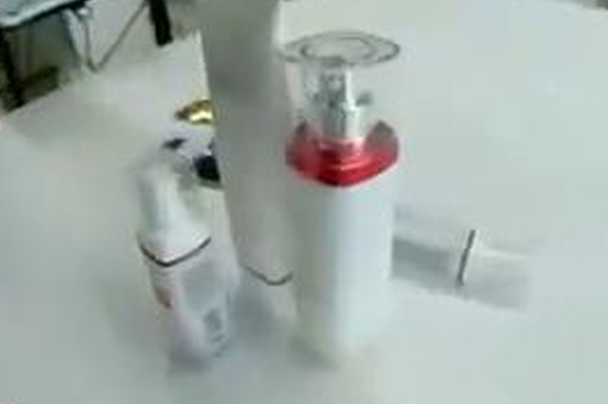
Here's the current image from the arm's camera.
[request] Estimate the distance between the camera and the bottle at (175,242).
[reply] 21.1 centimeters
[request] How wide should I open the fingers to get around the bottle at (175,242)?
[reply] 3.2 centimeters
